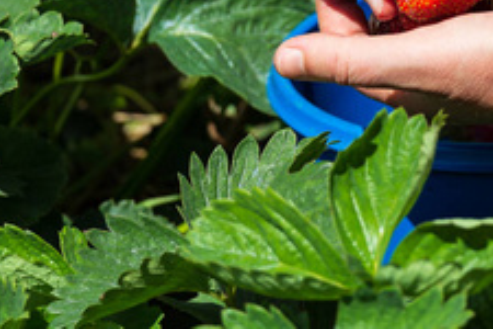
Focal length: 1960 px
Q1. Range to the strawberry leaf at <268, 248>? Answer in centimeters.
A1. 79.6 centimeters

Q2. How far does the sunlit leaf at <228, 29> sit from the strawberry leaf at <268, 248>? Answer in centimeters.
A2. 32.2 centimeters

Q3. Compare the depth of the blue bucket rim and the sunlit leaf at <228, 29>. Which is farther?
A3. the sunlit leaf

